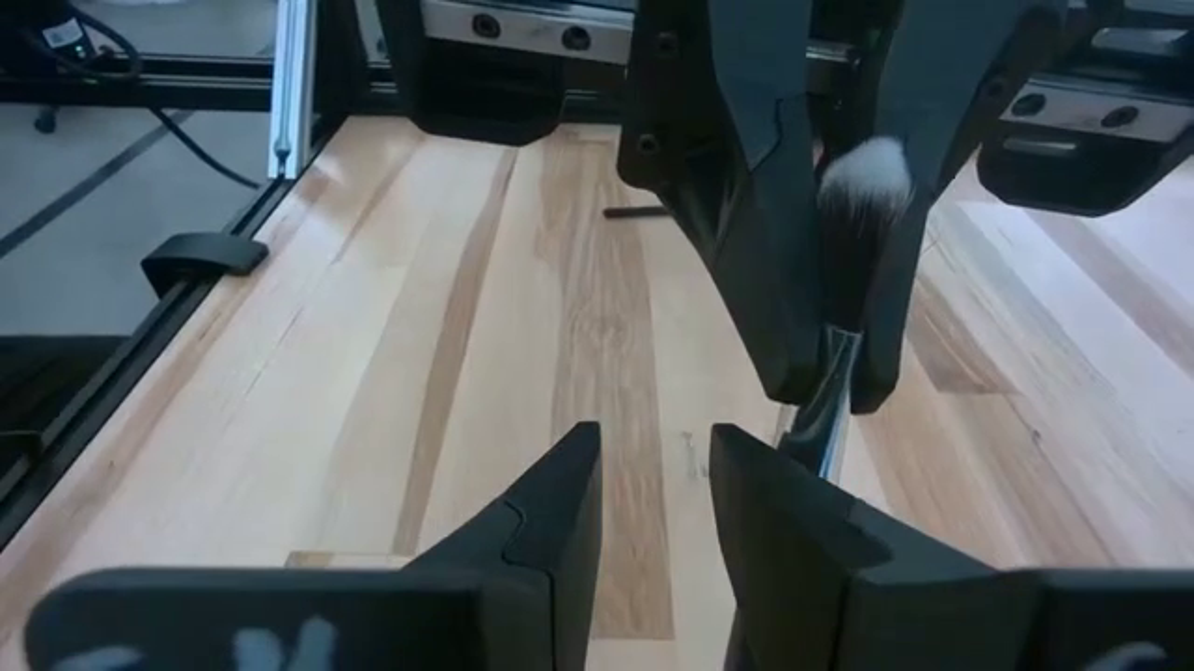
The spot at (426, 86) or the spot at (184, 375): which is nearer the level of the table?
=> spot at (184, 375)
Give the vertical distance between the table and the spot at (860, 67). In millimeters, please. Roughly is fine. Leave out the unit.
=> 166
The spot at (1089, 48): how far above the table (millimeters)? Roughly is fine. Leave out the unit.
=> 166
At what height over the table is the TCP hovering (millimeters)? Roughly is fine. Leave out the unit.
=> 115
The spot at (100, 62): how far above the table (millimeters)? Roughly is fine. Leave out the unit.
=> 30
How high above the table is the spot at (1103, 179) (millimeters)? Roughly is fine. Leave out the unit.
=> 139
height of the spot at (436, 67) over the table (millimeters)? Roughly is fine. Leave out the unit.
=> 152
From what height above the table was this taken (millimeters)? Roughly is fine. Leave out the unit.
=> 201
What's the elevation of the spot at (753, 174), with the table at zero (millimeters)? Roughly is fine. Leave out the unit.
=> 156
